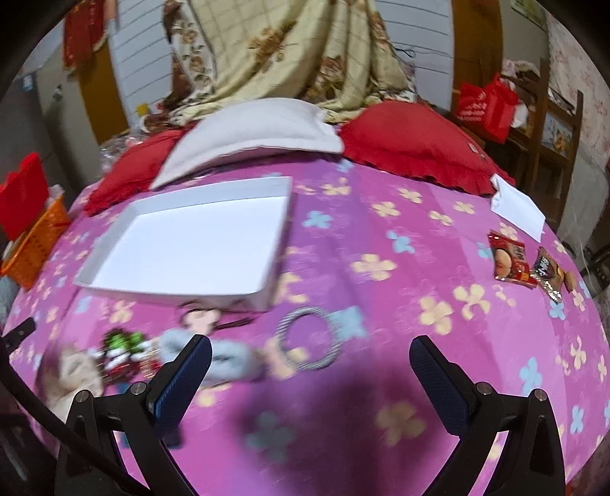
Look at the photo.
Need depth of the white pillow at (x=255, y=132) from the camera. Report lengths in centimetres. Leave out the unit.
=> 39.2
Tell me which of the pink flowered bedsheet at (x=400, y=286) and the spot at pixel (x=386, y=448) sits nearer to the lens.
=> spot at pixel (x=386, y=448)
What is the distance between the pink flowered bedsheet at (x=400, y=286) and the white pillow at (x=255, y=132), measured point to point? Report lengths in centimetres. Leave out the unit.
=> 38.4
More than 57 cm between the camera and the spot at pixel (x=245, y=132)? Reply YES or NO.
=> NO
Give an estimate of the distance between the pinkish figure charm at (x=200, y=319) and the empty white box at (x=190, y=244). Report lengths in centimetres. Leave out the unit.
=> 12.9
